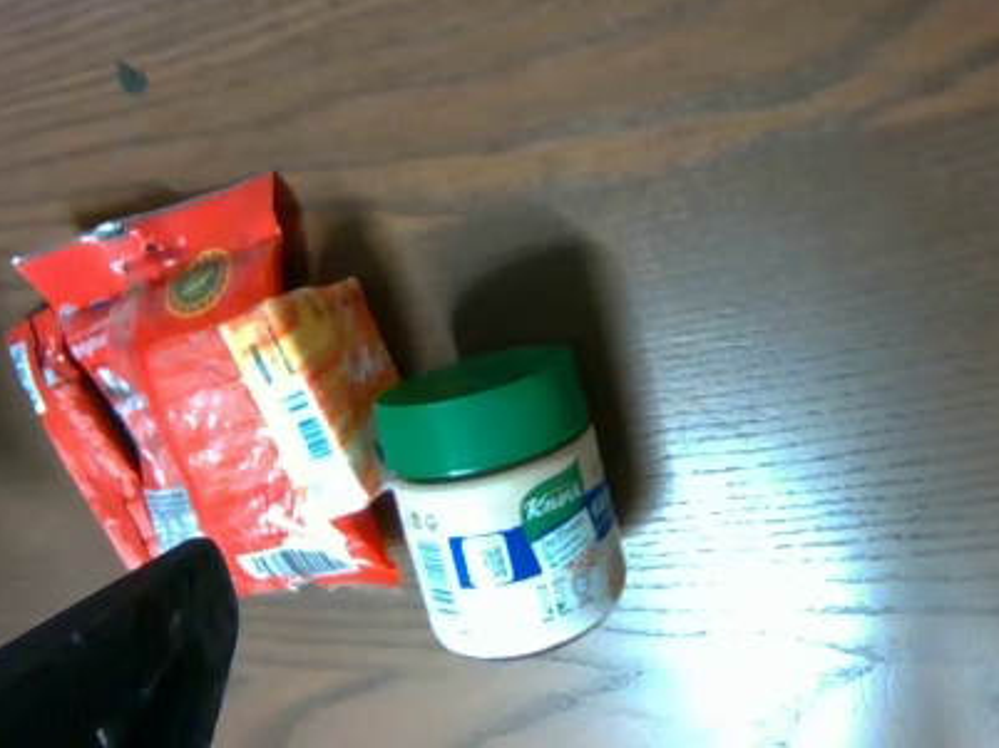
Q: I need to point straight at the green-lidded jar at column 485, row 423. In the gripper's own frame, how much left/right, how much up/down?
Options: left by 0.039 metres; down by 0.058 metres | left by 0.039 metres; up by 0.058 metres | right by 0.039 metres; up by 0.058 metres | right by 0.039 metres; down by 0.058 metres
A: left by 0.039 metres; down by 0.058 metres
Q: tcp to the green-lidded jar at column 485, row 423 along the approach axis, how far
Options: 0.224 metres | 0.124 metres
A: 0.124 metres
